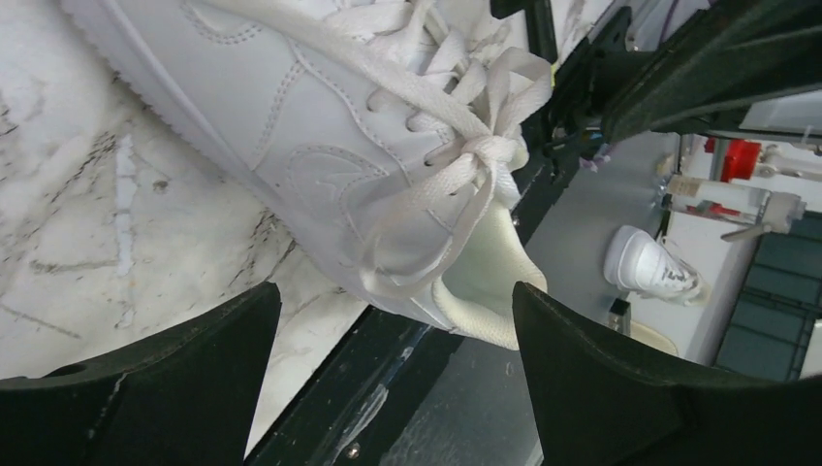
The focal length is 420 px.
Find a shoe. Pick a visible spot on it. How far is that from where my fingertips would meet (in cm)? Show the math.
Where the fingertips would meet: at (394, 291), depth ≈ 14.9 cm
Shoe: at (646, 271), depth ≈ 65.1 cm
Ahead = object depth - fingertip depth = 65.1 - 14.9 = 50.2 cm
Right of the fingertips ≈ 36.8 cm
Down from the fingertips ≈ 3.4 cm
Total distance = √(ahead² + right² + down²) = √(50.2² + 36.8² + 3.4²) = 62.3 cm
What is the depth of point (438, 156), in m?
0.143
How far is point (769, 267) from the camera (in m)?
2.136
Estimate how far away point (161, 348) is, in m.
0.087
